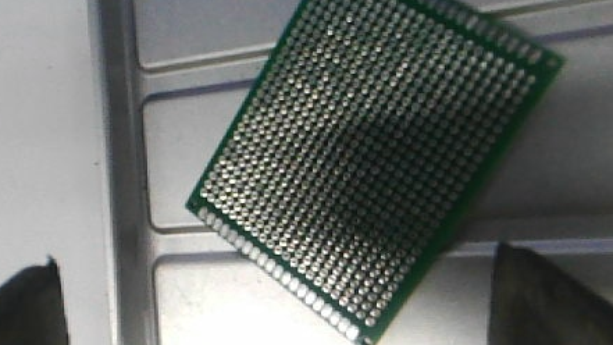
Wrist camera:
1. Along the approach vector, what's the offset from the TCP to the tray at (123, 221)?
Roughly 7.1 cm.
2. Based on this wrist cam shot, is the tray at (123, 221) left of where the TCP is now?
Yes.
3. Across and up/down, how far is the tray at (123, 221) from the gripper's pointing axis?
Left by 4.3 cm, then down by 2.3 cm.
